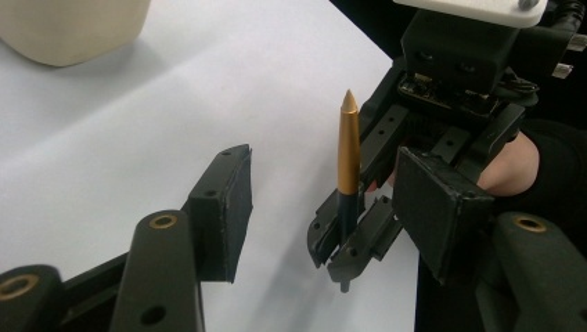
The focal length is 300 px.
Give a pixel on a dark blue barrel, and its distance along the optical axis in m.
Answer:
(346,210), 0.118 m

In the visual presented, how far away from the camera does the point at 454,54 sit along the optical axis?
0.412 ft

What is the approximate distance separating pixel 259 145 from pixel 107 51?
0.120 m

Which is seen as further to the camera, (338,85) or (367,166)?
(338,85)

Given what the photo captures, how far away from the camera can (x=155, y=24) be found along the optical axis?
24.0cm

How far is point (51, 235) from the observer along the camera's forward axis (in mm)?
138

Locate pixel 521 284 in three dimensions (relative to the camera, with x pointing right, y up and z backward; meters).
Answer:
(0.041, -0.021, -0.054)

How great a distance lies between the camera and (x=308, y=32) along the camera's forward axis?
368mm

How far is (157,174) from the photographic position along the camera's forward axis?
7.12 inches

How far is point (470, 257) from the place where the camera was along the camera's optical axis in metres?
0.073

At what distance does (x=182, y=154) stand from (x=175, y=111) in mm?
35

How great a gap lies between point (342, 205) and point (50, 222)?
0.136m

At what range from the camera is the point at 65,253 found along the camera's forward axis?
0.138 meters

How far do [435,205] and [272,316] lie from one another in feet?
0.457

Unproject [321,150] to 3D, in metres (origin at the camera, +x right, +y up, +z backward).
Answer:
(0.026, 0.015, -0.279)

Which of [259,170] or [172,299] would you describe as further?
[259,170]

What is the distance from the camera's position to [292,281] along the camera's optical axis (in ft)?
0.649

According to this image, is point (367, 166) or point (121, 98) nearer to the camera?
point (367, 166)
